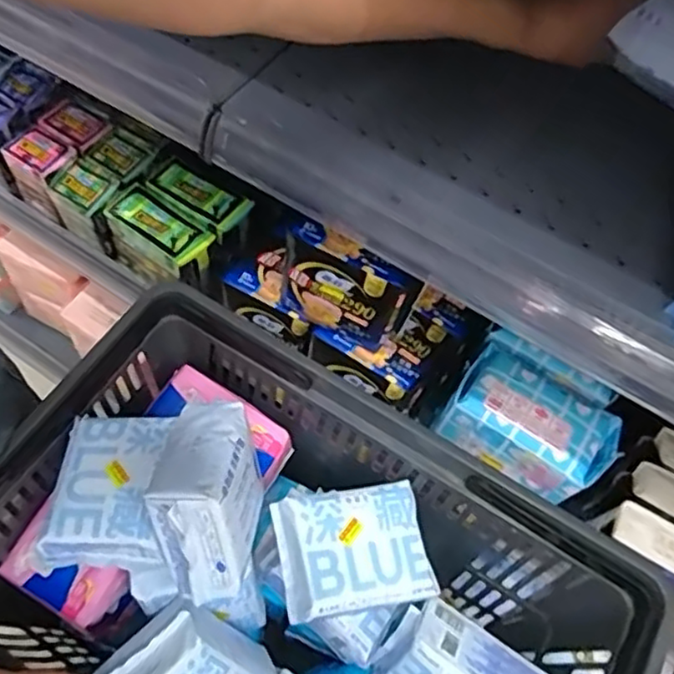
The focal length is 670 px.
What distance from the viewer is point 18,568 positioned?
0.514 metres

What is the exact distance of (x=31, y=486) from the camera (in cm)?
50.7

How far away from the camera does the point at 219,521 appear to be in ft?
1.426

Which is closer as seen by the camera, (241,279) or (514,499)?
(514,499)

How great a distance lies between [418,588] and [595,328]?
237 millimetres

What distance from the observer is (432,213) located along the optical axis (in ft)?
1.531

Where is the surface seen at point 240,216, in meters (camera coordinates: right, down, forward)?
(-0.109, -0.135, 0.737)

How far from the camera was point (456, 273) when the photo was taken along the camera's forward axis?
18.70 inches

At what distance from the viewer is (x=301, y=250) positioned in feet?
1.934

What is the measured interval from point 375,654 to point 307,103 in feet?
1.475

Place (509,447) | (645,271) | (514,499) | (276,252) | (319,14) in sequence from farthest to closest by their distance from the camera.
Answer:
(276,252)
(509,447)
(514,499)
(645,271)
(319,14)

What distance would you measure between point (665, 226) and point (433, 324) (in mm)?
250

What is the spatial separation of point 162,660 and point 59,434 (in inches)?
7.39

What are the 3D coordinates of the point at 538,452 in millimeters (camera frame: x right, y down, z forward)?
(179, 103, 621)

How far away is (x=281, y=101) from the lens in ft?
1.663

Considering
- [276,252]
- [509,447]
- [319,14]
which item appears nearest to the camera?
[319,14]

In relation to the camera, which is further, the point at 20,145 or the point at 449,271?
the point at 20,145

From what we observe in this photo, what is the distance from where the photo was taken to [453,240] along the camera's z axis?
0.462 m

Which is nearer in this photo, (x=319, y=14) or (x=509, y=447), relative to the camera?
(x=319, y=14)

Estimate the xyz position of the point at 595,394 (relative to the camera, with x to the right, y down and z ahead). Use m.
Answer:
(0.245, 0.055, 0.668)

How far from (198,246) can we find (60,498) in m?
0.325

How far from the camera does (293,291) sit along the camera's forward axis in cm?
64.0

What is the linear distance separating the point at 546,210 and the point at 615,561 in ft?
0.854
